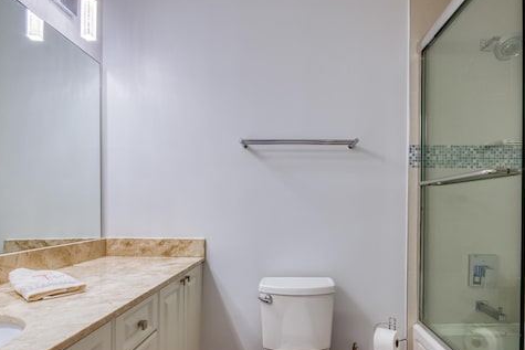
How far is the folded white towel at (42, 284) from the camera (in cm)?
104.1
